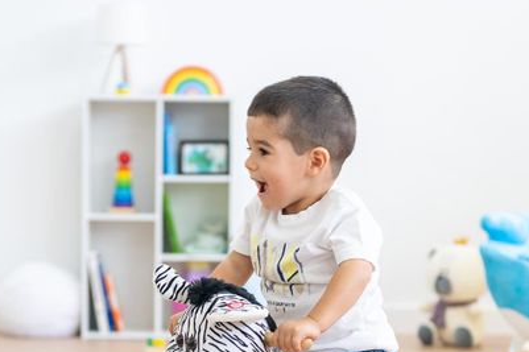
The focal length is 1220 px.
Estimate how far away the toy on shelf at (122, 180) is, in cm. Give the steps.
Opposite edges: (123, 150), (123, 209)
True size ≈ 21.6 cm
Apparent size = 209 - 150 = 59 px
Depth = focal length × true size / apparent size = 1220 × 21.6 / 59 = 446.6 cm
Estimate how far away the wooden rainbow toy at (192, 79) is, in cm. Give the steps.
Opposite edges: (162, 86), (222, 87)
True size ≈ 21.8 cm
Apparent size = √((222 - 162)² + (87 - 86)²) = 60 px
Depth = focal length × true size / apparent size = 1220 × 21.8 / 60 = 443.3 cm
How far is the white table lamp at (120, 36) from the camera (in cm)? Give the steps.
Opposite edges: (120, 0), (124, 95)
True size ≈ 33.0 cm
Apparent size = √((124 - 120)² + (95 - 0)²) = 95 px
Depth = focal length × true size / apparent size = 1220 × 33.0 / 95 = 423.8 cm
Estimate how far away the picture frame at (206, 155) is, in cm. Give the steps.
Opposite edges: (178, 157), (229, 157)
True size ≈ 18.5 cm
Apparent size = 229 - 178 = 51 px
Depth = focal length × true size / apparent size = 1220 × 18.5 / 51 = 442.5 cm
